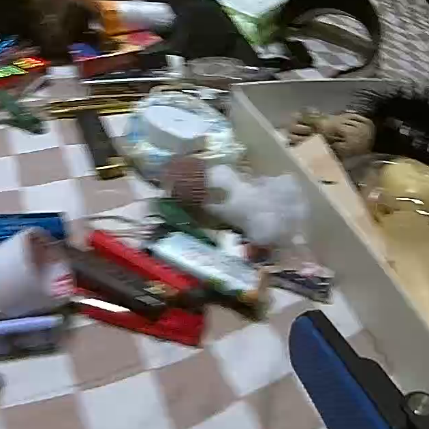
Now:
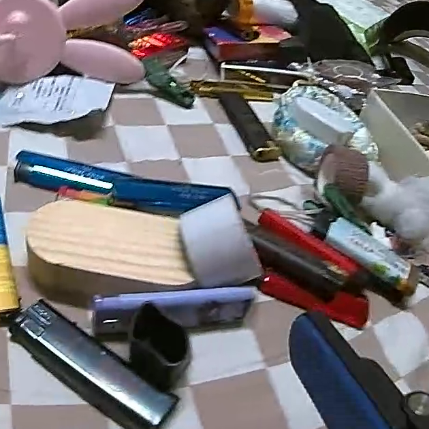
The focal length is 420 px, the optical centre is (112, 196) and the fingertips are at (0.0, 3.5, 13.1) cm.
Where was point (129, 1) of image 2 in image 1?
out of view
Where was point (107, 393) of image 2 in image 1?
out of view
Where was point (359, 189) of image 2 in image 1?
[198, 199]
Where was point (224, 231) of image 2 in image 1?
[13, 265]
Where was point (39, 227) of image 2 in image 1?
out of view
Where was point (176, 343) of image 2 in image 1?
out of view
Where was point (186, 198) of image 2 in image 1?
[10, 230]
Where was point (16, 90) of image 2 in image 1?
out of view
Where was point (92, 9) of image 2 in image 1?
out of view
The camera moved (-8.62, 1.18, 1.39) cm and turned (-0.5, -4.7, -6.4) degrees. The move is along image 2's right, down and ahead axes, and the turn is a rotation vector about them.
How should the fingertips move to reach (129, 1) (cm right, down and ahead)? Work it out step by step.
In image 1: out of view, so can't triangulate
Depth by eye ≈ 30.0 cm
Right of the camera ≈ 1.3 cm
Down from the camera ≈ -15.1 cm
Offset = (right, down, depth) - fingertips = (1.3, -15.1, 30.0) - (0.0, 3.5, 13.1) = (1.3, -18.6, 16.9) cm
Would the fingertips close on that exact spot? no
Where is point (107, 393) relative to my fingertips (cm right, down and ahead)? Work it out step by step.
In image 1: out of view, so can't triangulate
Depth by eye ≈ 15.9 cm
Right of the camera ≈ -0.2 cm
Down from the camera ≈ 8.1 cm
Offset = (right, down, depth) - fingertips = (-0.2, 8.1, 15.9) - (0.0, 3.5, 13.1) = (-0.2, 4.6, 2.8) cm
Would the fingertips close on that exact spot? no
